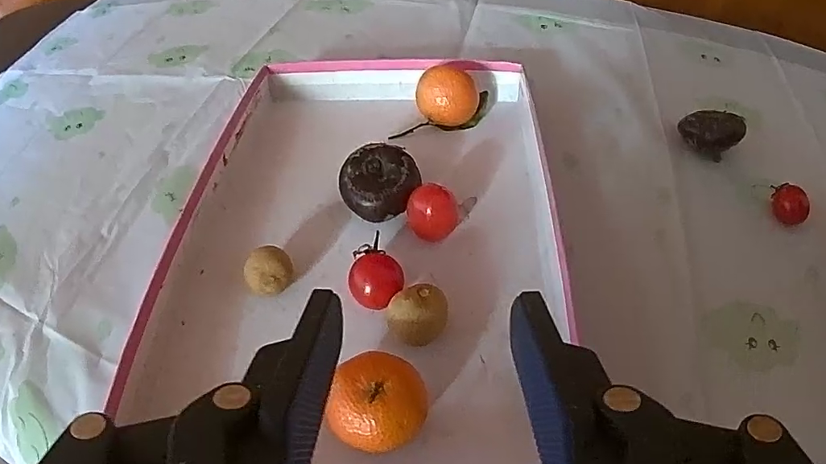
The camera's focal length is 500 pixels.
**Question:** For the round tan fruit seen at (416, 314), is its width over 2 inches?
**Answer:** nope

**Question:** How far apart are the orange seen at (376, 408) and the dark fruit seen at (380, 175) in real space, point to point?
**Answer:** 5.1 inches

